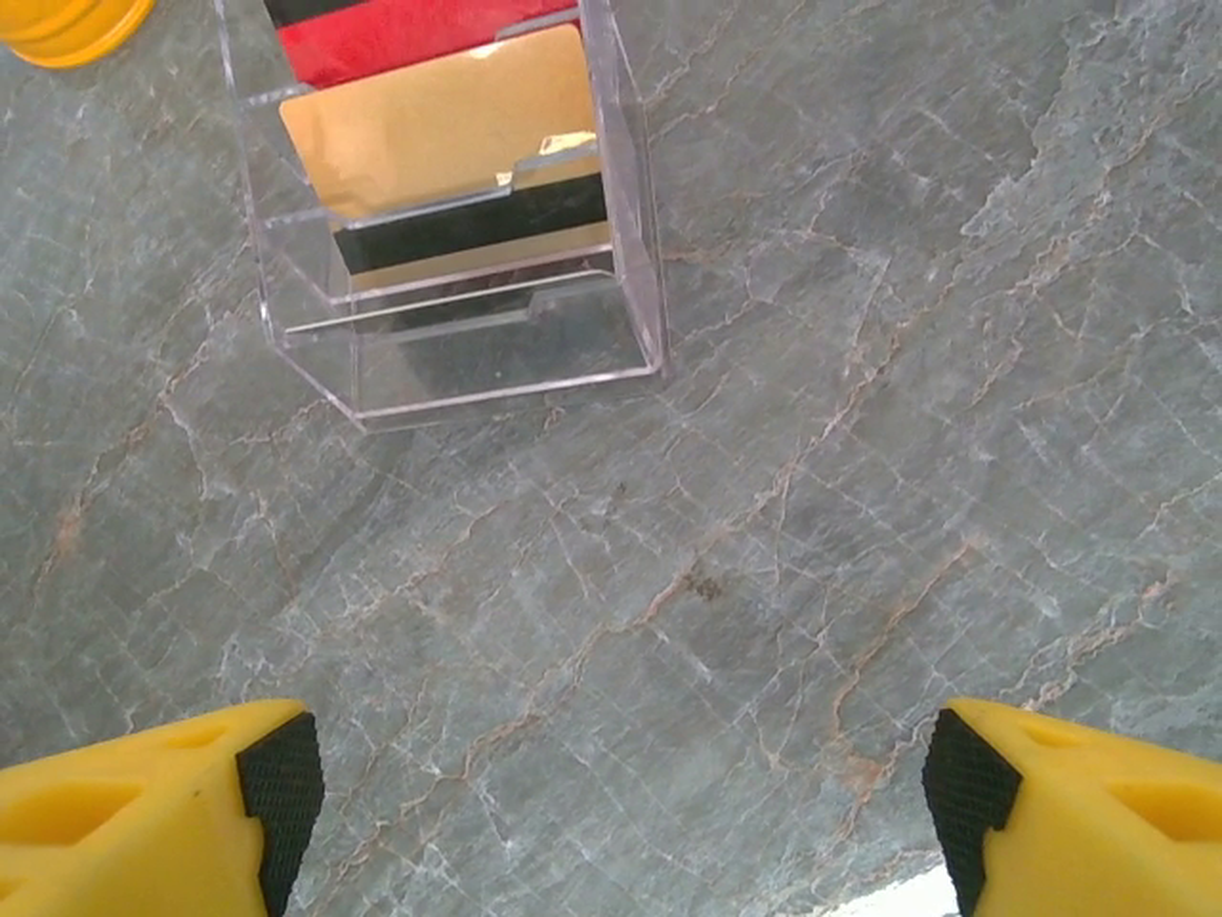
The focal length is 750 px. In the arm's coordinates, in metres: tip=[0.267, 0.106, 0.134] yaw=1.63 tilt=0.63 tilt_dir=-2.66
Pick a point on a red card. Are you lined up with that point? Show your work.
Red card: at (337, 39)
Where the gripper would land if it went straight down: (743, 624)
Gap right in the picture: about -0.097 m
Gap up in the picture: about 0.156 m
Picture right, in the arm's axes = (cos(yaw), sin(yaw)) = (cos(1.63), sin(1.63)) = (-0.059, 0.998)
Picture up, in the arm's axes = (-sin(yaw), cos(yaw)) = (-0.998, -0.059)
Move = gap right * picture right + gap up * picture up = -0.097 * (-0.059, 0.998) + 0.156 * (-0.998, -0.059) = (-0.150, -0.106) m
Target = tip + move = (0.267, 0.106) + (-0.150, -0.106) = (0.117, 0.000) m
Distance to move = sqrt((-0.150)^2 + (-0.106)^2) = 0.184 m
Lined up (within 0.02 m)? 0.184 >= 0.02, so no
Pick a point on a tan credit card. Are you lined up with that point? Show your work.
Tan credit card: at (440, 128)
Where the gripper would land if it went straight down: (743, 624)
Gap right in the picture: about -0.068 m
Gap up in the picture: about 0.129 m
Picture right, in the arm's axes = (cos(yaw), sin(yaw)) = (cos(1.63), sin(1.63)) = (-0.059, 0.998)
Picture up, in the arm's axes = (-sin(yaw), cos(yaw)) = (-0.998, -0.059)
Move = gap right * picture right + gap up * picture up = -0.068 * (-0.059, 0.998) + 0.129 * (-0.998, -0.059) = (-0.125, -0.075) m
Target = tip + move = (0.267, 0.106) + (-0.125, -0.075) = (0.142, 0.031) m
Distance to move = sqrt((-0.125)^2 + (-0.075)^2) = 0.146 m
Lined up (within 0.02 m)? 0.146 >= 0.02, so no
